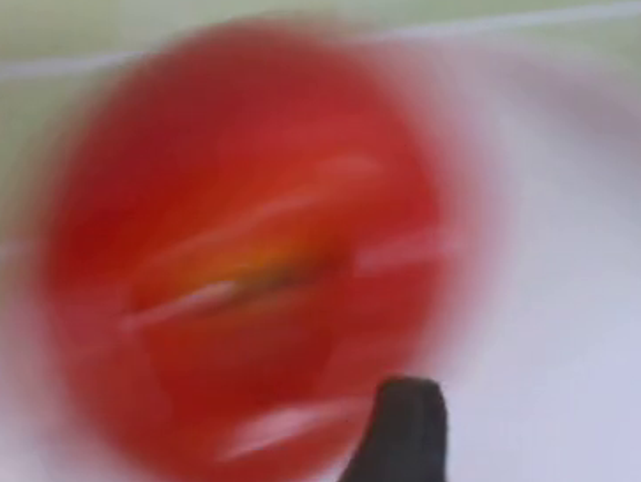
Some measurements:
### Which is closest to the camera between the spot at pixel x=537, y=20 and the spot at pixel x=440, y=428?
the spot at pixel x=440, y=428

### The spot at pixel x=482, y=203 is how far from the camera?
226 millimeters

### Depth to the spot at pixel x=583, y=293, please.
225 millimeters

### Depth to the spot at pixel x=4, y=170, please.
244 millimeters

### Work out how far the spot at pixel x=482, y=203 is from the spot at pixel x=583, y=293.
29 millimeters

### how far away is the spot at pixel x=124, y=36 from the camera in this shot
239 millimeters

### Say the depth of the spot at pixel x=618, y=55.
226 millimeters

